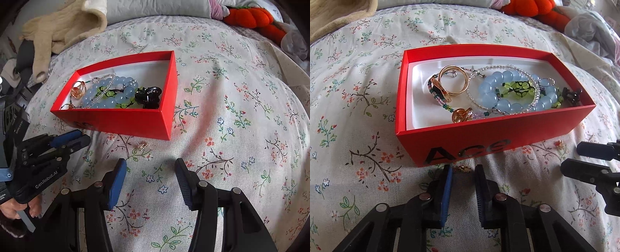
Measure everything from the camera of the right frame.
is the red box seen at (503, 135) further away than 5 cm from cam yes
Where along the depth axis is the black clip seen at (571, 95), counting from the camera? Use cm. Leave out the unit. 11.6
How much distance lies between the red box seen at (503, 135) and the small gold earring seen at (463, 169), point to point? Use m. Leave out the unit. 0.045
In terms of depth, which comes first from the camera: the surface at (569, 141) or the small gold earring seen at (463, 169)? small gold earring seen at (463, 169)
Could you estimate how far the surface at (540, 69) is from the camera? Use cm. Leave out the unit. 14.3
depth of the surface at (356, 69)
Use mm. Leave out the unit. 166
